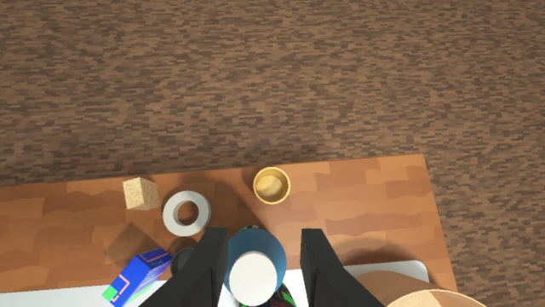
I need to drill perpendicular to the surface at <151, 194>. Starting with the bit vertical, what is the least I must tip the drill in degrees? 90
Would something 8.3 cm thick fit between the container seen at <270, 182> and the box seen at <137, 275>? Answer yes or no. Yes.
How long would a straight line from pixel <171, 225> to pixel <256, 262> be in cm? 18.8
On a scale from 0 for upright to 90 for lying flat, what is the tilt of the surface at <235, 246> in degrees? 24
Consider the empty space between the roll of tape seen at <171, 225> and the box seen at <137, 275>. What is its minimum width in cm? 2.5
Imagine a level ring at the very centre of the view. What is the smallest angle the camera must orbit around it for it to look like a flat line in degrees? 75
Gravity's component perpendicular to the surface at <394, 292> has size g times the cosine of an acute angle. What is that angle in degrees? 89
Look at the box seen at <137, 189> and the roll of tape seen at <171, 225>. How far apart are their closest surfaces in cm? 1.1
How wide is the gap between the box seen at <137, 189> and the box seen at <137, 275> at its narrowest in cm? 5.1
